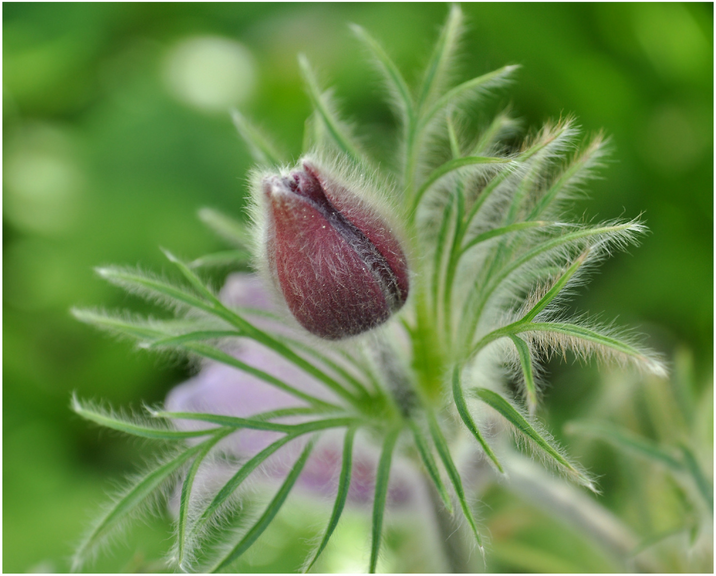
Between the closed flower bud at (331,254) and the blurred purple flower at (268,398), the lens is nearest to the closed flower bud.
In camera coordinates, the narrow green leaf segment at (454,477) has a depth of 13.1 cm.
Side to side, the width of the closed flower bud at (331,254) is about 1.5 cm.
